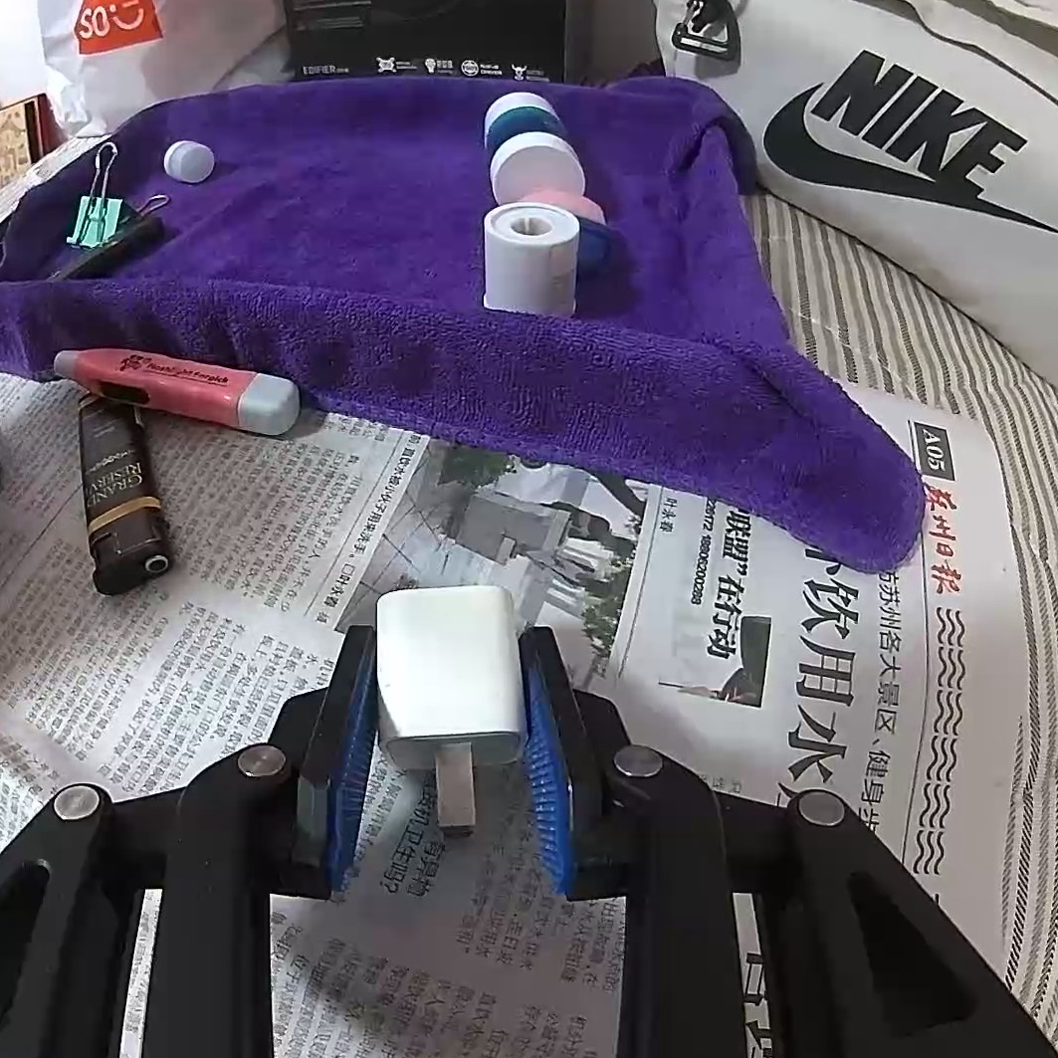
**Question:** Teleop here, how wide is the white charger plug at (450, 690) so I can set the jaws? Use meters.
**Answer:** roughly 0.025 m

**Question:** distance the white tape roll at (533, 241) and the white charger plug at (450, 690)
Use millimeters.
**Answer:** I get 125 mm.

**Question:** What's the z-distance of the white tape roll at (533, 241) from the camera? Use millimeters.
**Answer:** I'd estimate 164 mm.

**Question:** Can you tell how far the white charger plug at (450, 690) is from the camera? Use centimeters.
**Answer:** Around 10.0 cm.

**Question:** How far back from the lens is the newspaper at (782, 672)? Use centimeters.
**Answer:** It's roughly 11.8 cm from the lens.

